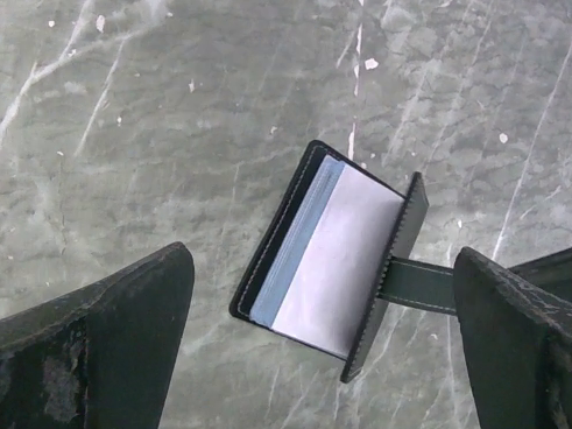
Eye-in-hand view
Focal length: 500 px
more distant: pixel (365, 267) or pixel (114, 299) ... pixel (365, 267)
more distant: pixel (153, 79) or pixel (457, 92) ... pixel (457, 92)
measured distance pixel (114, 299) to pixel (153, 79) ... 169 mm
pixel (424, 201) distance to camera ... 304 mm
pixel (245, 391) distance from lens ... 278 mm
estimated depth of pixel (407, 340) ... 312 mm
